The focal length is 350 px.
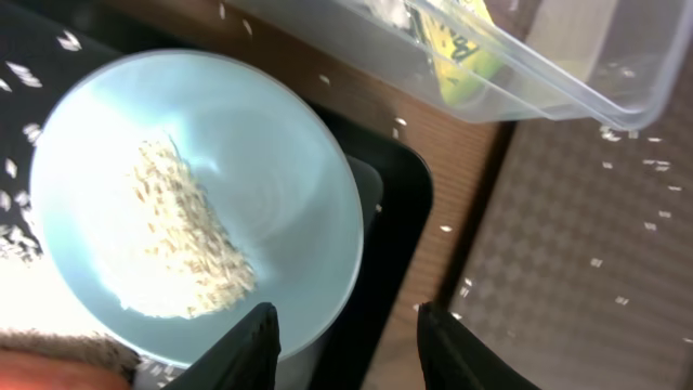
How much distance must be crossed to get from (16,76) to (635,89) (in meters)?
0.27

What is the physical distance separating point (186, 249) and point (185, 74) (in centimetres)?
7.6

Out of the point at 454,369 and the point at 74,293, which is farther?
the point at 74,293

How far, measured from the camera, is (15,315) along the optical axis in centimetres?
15.8

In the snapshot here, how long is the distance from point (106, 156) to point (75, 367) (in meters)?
0.10

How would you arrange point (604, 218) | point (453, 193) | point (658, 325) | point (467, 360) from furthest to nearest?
point (658, 325)
point (604, 218)
point (453, 193)
point (467, 360)

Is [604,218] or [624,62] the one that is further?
[604,218]

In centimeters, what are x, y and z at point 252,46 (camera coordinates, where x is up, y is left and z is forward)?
(7.8, 5.0, 18.2)

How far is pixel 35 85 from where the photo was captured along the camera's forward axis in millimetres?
153

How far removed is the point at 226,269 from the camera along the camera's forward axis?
0.544 feet

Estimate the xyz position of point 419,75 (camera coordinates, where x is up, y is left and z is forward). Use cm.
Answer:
(7.0, -4.1, 20.6)

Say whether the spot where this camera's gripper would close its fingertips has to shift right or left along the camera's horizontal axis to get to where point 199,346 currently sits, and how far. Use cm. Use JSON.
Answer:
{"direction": "left", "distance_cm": 6.3}

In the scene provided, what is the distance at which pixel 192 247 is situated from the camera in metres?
0.16

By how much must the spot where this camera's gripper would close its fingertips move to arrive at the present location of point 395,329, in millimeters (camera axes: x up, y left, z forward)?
(-52, -31, 129)

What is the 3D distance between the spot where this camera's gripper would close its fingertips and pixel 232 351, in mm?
37

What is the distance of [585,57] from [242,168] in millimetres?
180

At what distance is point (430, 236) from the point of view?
226 millimetres

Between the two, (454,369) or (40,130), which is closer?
(454,369)

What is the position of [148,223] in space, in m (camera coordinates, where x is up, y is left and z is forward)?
(-0.012, 0.088, 0.153)

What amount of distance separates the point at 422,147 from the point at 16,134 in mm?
203

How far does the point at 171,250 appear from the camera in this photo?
157 mm

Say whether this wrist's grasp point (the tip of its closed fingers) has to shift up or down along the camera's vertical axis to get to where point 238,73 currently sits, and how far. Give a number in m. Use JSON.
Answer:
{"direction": "up", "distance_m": 0.082}

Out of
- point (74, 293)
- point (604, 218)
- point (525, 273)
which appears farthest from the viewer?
point (604, 218)

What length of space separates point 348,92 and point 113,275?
0.15 metres

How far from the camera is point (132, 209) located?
151mm

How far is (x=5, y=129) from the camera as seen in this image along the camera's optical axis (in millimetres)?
151

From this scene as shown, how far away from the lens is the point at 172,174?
15.7cm
